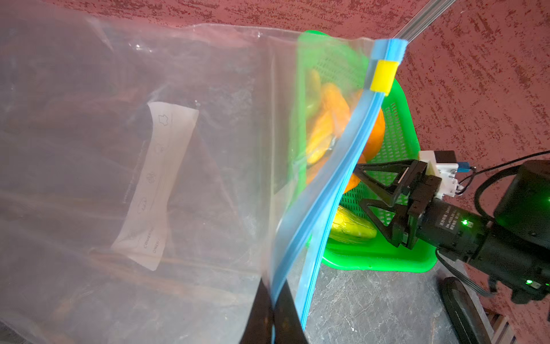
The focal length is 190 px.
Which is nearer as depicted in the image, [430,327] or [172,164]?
[172,164]

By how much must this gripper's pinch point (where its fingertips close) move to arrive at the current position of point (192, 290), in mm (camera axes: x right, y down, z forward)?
(-98, 87, 140)

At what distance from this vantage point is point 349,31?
484 millimetres

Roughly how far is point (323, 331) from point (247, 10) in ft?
1.735

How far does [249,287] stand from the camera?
0.263m

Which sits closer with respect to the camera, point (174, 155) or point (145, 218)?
point (145, 218)

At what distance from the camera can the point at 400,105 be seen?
0.407 metres

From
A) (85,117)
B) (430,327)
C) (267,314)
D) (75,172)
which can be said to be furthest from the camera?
(430,327)

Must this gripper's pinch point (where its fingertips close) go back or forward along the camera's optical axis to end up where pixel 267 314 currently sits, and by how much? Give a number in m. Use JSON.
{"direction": "back", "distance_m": 0.027}

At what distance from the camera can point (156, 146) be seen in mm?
269

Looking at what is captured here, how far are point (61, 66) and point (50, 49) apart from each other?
0.087 feet

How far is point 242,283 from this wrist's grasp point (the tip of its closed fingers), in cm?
19.4

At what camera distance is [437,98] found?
531 millimetres

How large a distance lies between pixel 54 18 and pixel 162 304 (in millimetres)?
388

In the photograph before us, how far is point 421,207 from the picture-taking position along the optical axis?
0.232 m

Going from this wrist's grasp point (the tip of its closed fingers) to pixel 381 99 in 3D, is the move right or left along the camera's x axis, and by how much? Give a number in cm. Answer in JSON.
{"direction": "right", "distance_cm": 5.1}

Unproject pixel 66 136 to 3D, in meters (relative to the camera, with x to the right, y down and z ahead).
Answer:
(-0.248, -0.039, 0.231)

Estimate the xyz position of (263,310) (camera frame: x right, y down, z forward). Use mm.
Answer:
(-3, 47, 70)

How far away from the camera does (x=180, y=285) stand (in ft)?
0.760

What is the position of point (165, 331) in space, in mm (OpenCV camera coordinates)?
(-120, 167, 214)

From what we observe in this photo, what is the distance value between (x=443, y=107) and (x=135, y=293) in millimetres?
746

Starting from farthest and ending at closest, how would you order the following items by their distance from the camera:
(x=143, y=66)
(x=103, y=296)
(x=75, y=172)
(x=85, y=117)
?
(x=143, y=66)
(x=85, y=117)
(x=75, y=172)
(x=103, y=296)

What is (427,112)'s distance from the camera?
555 millimetres

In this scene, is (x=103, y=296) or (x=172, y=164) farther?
(x=172, y=164)

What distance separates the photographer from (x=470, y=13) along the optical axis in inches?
17.84

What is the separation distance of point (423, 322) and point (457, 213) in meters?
0.271

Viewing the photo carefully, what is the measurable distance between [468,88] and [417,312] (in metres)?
0.500
